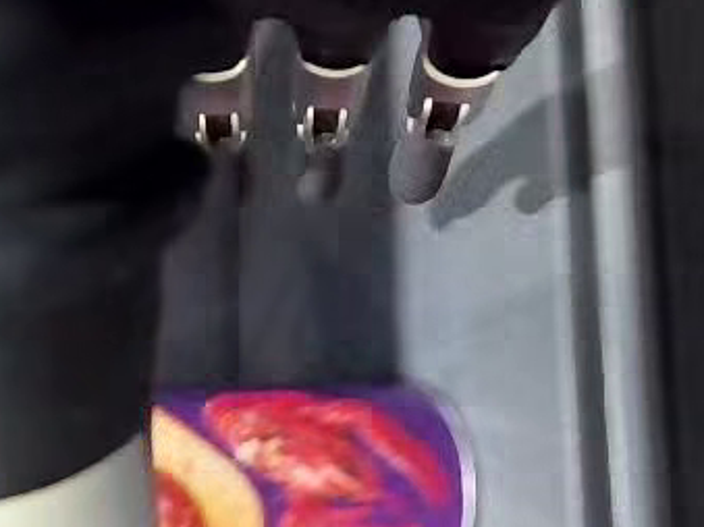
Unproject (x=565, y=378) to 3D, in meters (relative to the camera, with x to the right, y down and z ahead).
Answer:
(0.056, 0.032, 0.181)

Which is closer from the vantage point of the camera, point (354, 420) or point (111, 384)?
point (111, 384)

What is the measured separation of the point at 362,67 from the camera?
0.445ft

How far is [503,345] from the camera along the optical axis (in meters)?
0.20

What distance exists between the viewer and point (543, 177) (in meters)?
0.20

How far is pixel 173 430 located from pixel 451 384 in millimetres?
92

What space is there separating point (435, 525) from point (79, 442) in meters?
0.14

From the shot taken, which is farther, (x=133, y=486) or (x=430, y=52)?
(x=430, y=52)

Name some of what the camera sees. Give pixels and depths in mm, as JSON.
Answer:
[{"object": "can", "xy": [312, 496], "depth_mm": 166}]

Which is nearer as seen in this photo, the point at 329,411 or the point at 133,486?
the point at 133,486

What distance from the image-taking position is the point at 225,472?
15.8cm

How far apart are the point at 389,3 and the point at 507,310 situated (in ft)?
0.40

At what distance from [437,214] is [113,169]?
17.8 cm

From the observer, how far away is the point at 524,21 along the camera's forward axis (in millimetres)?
102

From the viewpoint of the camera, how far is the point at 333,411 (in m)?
0.18

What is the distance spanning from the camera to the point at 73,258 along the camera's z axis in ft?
0.16

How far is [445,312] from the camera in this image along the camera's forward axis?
0.21 meters

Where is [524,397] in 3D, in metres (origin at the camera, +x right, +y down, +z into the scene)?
(0.048, 0.039, 0.188)
